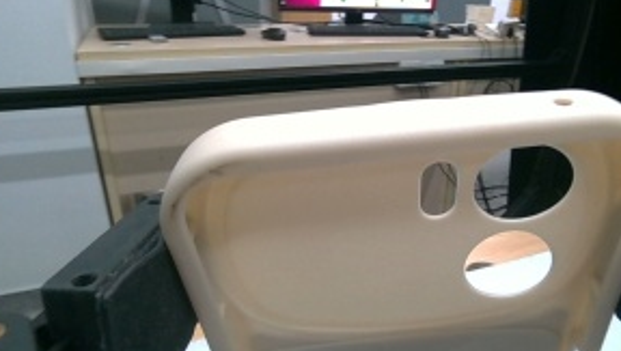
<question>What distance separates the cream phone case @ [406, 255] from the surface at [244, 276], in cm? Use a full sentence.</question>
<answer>The distance of the cream phone case @ [406, 255] from the surface at [244, 276] is about 2.9 cm.</answer>
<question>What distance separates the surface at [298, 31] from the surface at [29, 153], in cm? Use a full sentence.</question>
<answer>The distance of the surface at [298, 31] from the surface at [29, 153] is about 94.0 cm.</answer>
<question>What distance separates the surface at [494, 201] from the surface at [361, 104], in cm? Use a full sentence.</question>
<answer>The distance of the surface at [494, 201] from the surface at [361, 104] is about 79.5 cm.</answer>
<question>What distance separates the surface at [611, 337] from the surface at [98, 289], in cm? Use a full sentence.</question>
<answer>The distance of the surface at [611, 337] from the surface at [98, 289] is about 50.4 cm.</answer>
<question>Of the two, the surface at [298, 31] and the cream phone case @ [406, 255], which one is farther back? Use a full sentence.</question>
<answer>Looking at the surface at [298, 31] and the cream phone case @ [406, 255], the one further back is the surface at [298, 31].</answer>
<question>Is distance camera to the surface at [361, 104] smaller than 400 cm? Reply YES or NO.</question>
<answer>YES</answer>
